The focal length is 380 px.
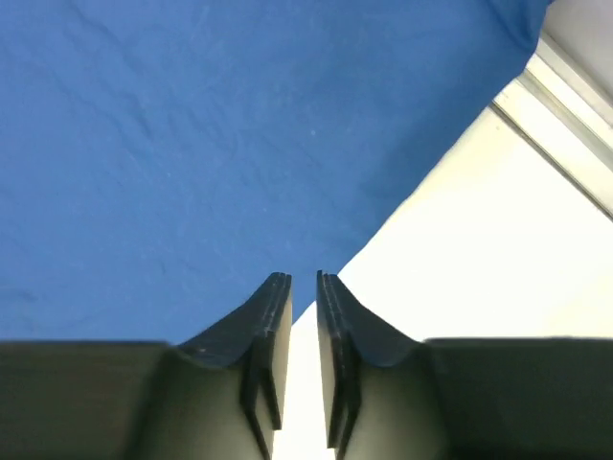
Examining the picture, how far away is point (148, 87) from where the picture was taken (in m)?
0.277

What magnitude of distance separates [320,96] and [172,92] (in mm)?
109

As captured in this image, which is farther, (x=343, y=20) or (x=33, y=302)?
(x=33, y=302)

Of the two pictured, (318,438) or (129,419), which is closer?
(129,419)

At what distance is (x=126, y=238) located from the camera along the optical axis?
1.010ft

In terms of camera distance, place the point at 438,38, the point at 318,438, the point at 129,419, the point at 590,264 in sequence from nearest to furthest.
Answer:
1. the point at 129,419
2. the point at 438,38
3. the point at 590,264
4. the point at 318,438

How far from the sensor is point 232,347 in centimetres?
7.5

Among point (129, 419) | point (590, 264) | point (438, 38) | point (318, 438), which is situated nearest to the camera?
point (129, 419)

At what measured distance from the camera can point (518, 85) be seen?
0.800 ft

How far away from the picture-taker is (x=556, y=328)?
275 millimetres

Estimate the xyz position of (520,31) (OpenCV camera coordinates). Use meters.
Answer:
(0.133, -0.122, 0.230)

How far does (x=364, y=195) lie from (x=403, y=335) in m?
0.195

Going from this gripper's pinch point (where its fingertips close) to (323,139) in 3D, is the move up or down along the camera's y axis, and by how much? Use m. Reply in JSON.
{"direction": "up", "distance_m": 0.082}

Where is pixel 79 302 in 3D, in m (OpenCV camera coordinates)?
(-0.199, 0.065, 0.330)

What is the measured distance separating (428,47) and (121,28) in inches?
8.54

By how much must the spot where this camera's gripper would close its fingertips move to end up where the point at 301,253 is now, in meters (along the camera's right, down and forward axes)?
(0.000, 0.000, 0.139)

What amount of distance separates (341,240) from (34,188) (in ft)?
0.848

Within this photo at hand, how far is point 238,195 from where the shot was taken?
0.285 m

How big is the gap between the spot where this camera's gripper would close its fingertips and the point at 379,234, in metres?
0.140

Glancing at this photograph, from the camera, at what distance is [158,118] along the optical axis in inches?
11.06

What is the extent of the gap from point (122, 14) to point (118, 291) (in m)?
0.216

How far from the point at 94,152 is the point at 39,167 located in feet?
0.175

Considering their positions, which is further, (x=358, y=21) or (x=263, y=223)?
(x=263, y=223)

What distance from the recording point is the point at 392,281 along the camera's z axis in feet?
0.928

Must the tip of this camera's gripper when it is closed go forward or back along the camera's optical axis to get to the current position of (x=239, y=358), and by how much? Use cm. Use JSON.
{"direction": "back", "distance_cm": 8.6}

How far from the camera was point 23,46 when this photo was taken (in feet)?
0.935

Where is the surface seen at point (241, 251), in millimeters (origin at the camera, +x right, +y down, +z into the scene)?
(-49, 18, 296)
